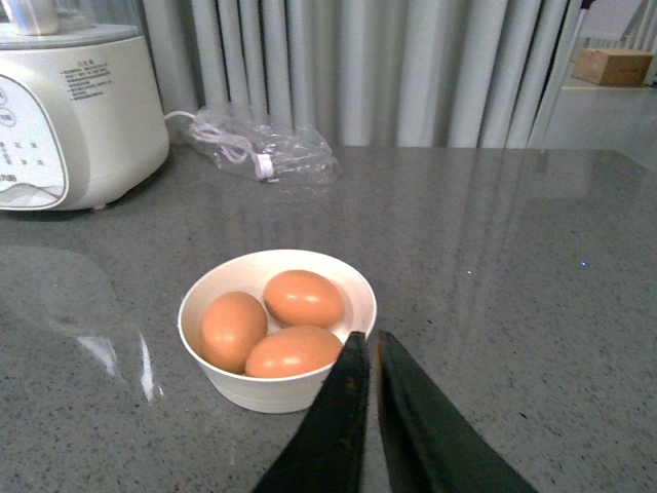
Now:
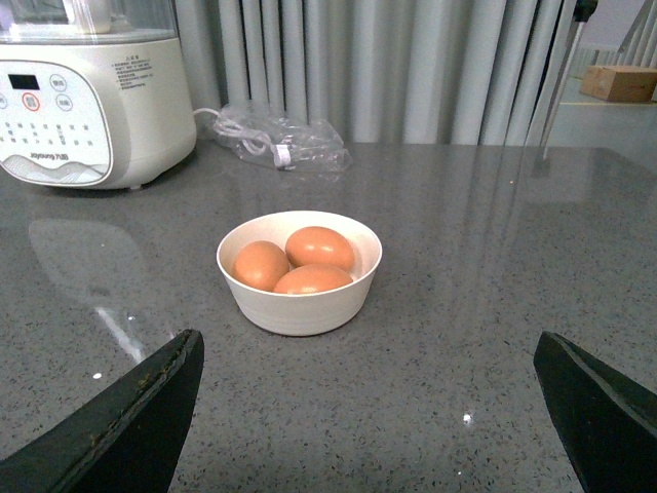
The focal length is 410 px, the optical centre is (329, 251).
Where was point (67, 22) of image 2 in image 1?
[6, 20]
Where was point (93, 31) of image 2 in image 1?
[37, 32]
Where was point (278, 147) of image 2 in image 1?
[260, 157]
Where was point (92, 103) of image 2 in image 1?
[39, 117]
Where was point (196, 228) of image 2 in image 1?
[165, 260]
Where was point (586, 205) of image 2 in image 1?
[599, 223]
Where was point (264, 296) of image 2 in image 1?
[234, 379]
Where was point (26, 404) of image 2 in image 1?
out of view
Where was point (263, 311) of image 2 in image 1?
[234, 391]
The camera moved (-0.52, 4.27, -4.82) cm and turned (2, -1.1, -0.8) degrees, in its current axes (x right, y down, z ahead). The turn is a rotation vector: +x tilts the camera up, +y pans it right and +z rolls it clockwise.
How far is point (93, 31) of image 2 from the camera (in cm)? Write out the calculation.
Same point in image 1: (37, 32)
Lens distortion: small
Without the rotation = (37, 32) rotated by (-2, 1.1, 0.8) degrees = (57, 49)
Shift in x = 57 − 93 = -36 px
Pixels from centre = 57 − 329 = -272 px
Depth = (focal length × move right − pixels from centre × move ahead) ÷ shift = (410 × (-0.52) − (-272) × (-4.82)) ÷ (-36) = (-213.2 − 1311.04) ÷ (-36) = -1524.24 ÷ (-36) = 42.3 cm
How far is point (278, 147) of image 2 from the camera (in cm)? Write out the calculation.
Same point in image 1: (260, 157)
Lens distortion: small
Without the rotation = (260, 157) rotated by (-2, 1.1, 0.8) degrees = (270, 171)
Shift in y = 171 − 147 = 24 px
Pixels from centre = 171 − 251 = -80 px
Depth = (focal length × move down − pixels from centre × move ahead) ÷ shift = (410 × 4.27 − (-80) × (-4.82)) ÷ 24 = (1750.7 − 385.6) ÷ 24 = 1365.1 ÷ 24 = 56.9 cm
